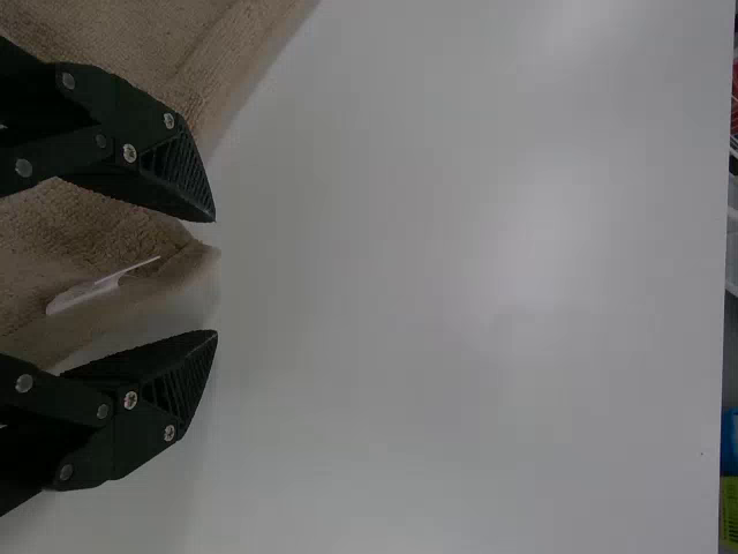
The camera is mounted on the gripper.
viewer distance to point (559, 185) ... 0.330 meters
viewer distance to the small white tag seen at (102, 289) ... 0.177 meters
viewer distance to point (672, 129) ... 0.412 meters
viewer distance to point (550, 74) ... 0.357 meters
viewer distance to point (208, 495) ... 0.188 meters
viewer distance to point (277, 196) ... 0.235 meters
